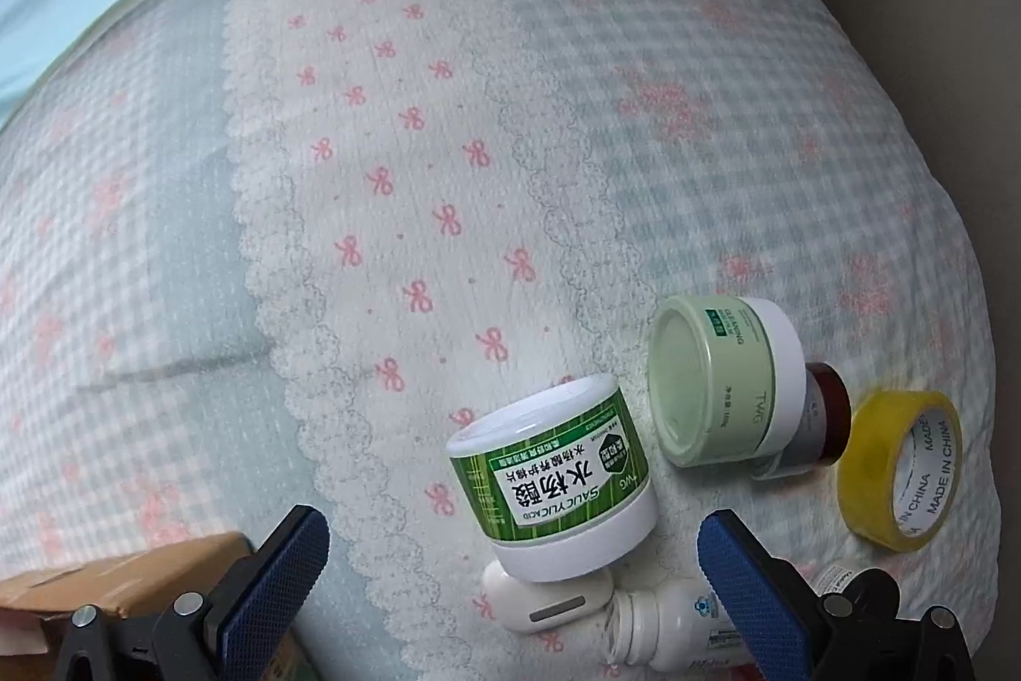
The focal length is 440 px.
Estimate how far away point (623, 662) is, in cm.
16.6
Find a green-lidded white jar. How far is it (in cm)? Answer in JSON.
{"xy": [552, 472], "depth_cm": 13.0}
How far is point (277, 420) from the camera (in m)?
0.19
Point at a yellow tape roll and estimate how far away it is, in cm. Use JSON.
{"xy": [885, 489], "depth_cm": 16.2}
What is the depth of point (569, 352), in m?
0.19
